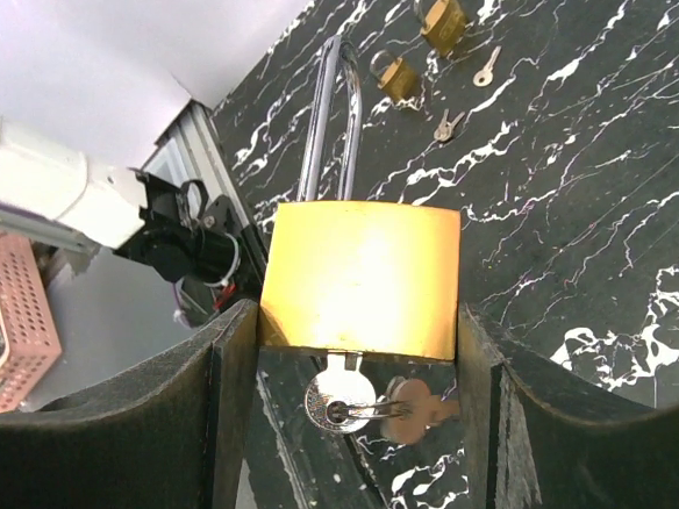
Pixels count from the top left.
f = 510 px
Q: Range to the surface at (578, 71) (inches)? Leave out the unit.
A: 16.2
Q: How much extra distance from the camera does the surface at (619, 122) have compared with the surface at (537, 501) (inches)? Leave out the unit.
A: 12.3
Q: At what distance from the camera does the surface at (97, 92) appear (inches)? Leave out the unit.
A: 28.6
Q: Which of the surface at (364, 165) and the surface at (104, 271) is at the front, depth-wise?
A: surface at (364, 165)
